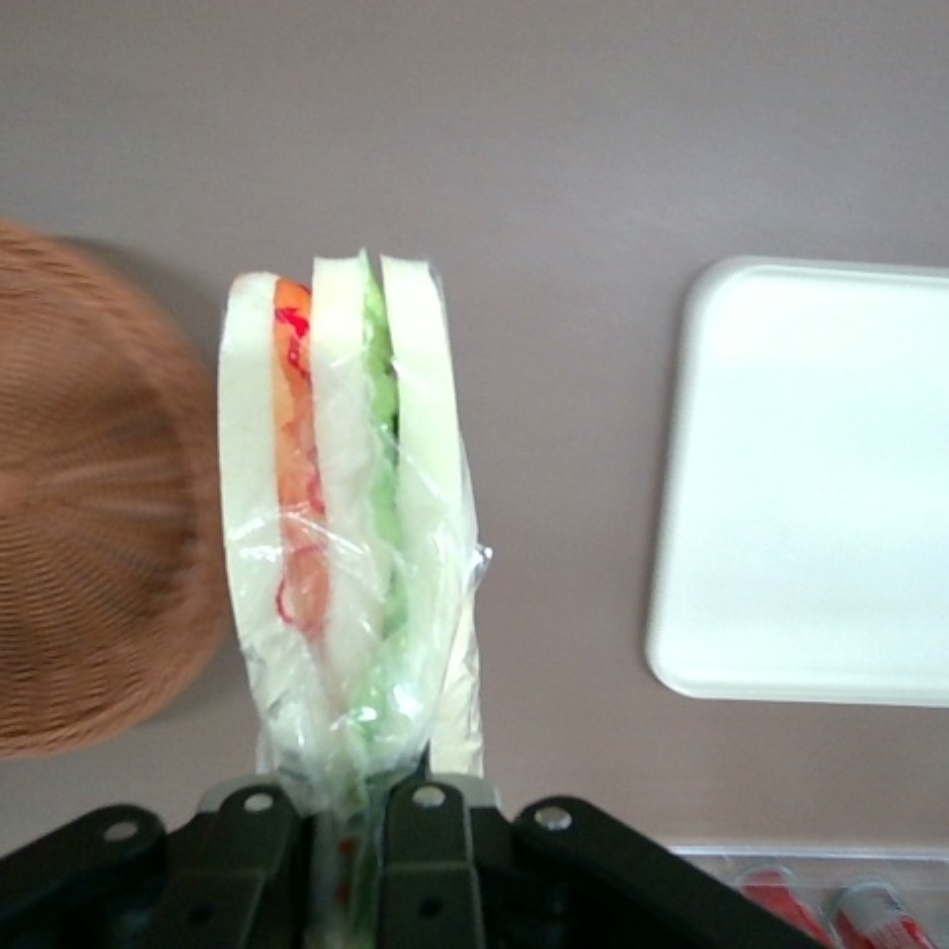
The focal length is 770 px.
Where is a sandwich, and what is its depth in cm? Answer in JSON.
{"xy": [348, 532], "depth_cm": 13.7}
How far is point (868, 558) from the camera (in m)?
0.47
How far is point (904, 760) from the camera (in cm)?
51.2
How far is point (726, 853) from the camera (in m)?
0.53
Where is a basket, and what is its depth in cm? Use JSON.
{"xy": [2, 495], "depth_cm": 43.6}
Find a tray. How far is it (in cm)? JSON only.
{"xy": [884, 487], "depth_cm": 46.4}
